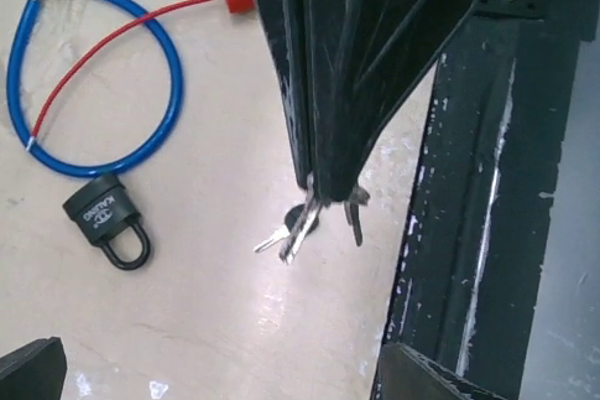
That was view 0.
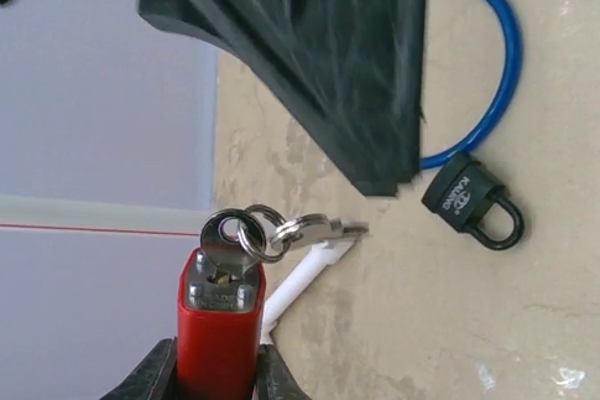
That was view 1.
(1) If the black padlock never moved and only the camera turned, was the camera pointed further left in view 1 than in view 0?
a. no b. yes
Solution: b
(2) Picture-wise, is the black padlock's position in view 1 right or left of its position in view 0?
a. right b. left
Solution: a
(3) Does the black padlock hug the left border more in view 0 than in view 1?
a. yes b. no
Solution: a
